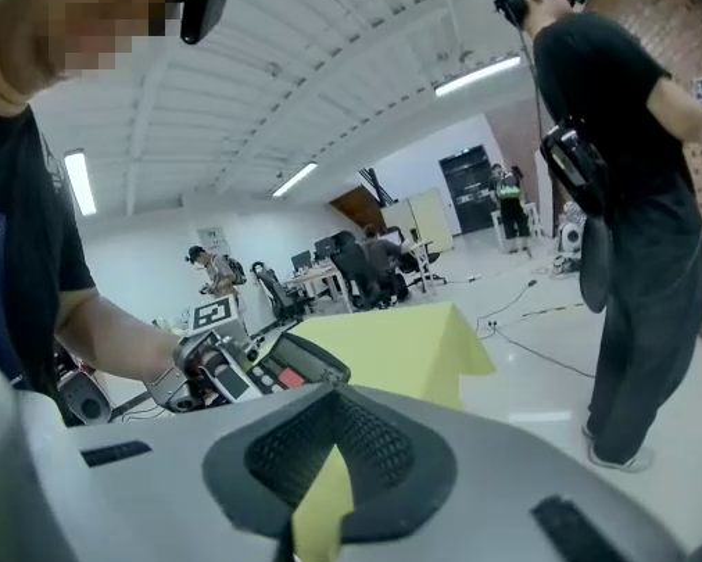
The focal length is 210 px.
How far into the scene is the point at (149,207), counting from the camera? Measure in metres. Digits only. 2.508
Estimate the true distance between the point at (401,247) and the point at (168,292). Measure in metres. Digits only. 3.468
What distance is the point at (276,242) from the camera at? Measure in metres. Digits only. 4.412
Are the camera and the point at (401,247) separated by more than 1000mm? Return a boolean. true
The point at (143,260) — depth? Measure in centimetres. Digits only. 236.7
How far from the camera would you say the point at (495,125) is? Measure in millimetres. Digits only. 5210
